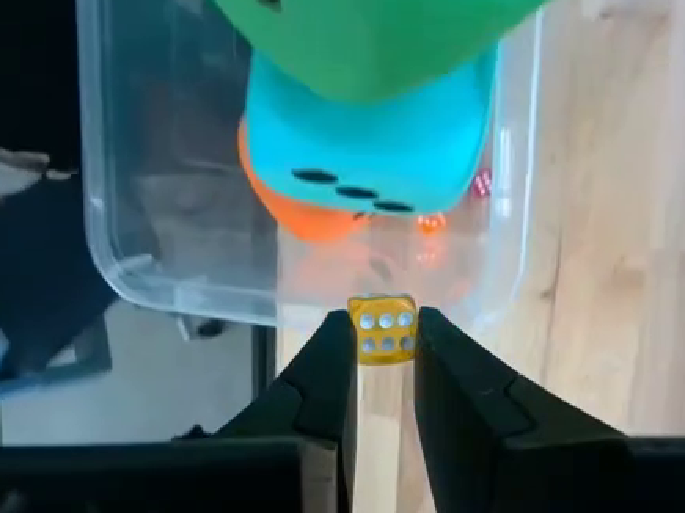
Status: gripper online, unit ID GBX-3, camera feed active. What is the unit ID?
The unit ID is GBX-3.

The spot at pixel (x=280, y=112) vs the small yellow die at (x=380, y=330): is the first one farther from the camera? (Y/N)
Y

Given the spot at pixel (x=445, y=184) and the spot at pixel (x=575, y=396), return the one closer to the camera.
spot at pixel (x=445, y=184)

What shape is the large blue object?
It is a cube with rounded edges.

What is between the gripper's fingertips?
It is a small translucent yellow die with white dots.

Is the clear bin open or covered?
The clear bin is open.

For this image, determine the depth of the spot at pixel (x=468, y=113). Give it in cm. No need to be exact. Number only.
16

